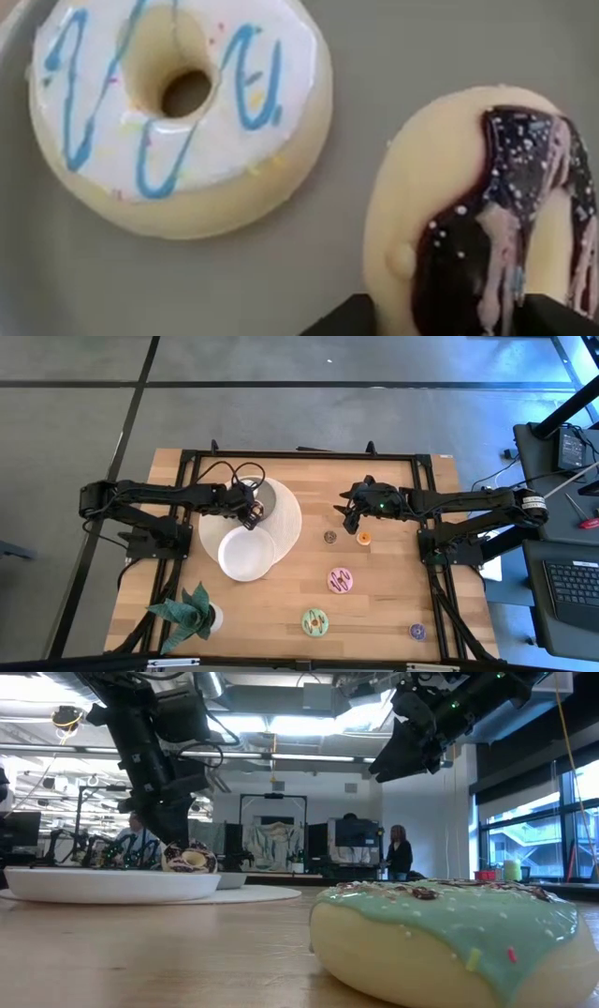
To touch the tilted donut at pixel (487, 260), the robot must shift its gripper 8 millimeters to the right, 17 millimeters up and 8 millimeters back.
